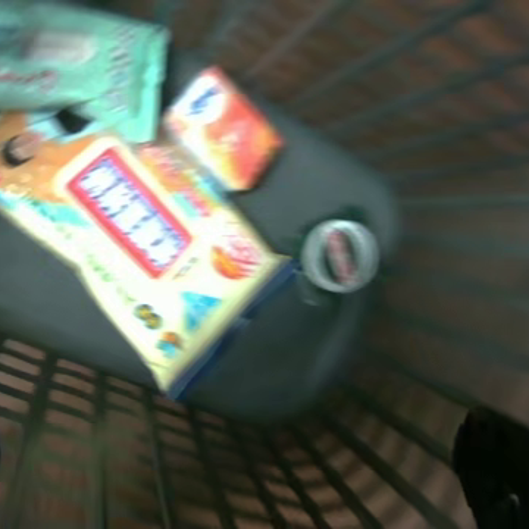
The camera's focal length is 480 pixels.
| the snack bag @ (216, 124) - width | 3 inches |
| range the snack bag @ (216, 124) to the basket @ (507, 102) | 7 inches |
